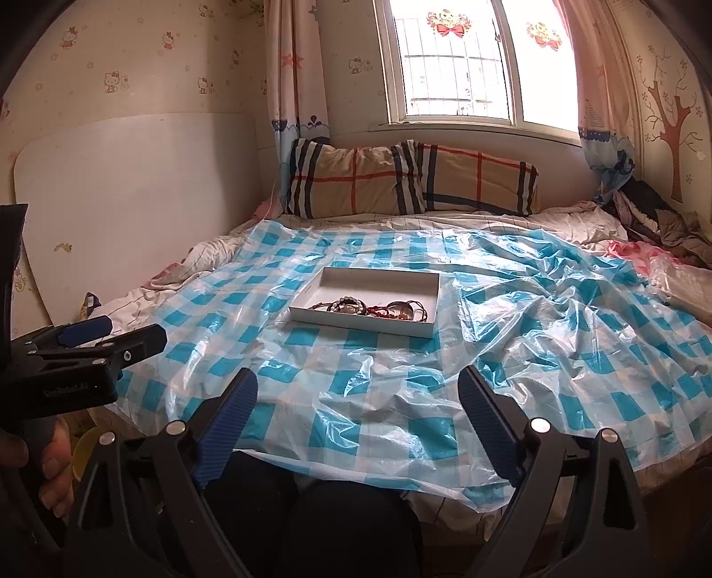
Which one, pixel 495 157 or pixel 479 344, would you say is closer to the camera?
pixel 479 344

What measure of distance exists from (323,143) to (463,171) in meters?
0.687

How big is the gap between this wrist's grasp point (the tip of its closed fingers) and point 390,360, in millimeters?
316

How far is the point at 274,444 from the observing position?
10.73 inches

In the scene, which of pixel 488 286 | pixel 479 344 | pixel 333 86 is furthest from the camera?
pixel 333 86

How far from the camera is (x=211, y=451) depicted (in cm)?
7.2

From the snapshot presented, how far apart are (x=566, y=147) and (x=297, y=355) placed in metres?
1.548

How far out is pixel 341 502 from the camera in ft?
0.659

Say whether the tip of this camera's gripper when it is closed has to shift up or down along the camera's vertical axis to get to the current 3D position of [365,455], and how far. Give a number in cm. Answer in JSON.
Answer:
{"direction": "down", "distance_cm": 12.9}

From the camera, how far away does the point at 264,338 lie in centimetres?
49.1

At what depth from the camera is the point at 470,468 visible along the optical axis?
22.9 centimetres

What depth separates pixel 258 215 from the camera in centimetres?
125.1

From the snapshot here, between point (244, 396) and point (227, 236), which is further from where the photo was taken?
point (227, 236)

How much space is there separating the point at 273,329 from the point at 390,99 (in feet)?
4.176

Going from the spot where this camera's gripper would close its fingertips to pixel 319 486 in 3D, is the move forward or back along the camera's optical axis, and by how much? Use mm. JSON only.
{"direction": "forward", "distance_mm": 96}

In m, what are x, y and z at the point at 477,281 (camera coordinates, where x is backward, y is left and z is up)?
(-0.595, -0.279, 0.040)

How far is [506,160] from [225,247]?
50.23 inches

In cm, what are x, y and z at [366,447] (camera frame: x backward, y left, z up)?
(-26.4, -0.9, -16.1)

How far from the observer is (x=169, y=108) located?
708mm

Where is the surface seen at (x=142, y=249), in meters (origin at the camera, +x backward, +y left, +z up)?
(-0.747, 0.773, 0.176)

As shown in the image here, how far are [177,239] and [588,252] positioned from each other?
140.5cm

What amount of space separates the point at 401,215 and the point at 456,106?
79.1 centimetres

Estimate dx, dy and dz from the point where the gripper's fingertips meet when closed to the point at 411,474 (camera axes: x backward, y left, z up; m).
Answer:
(-0.101, -0.053, -0.140)

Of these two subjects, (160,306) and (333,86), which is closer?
(160,306)

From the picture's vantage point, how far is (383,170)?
3.619ft

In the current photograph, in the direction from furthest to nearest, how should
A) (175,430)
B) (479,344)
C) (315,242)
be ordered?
(315,242)
(479,344)
(175,430)

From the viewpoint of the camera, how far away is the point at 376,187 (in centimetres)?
112.0
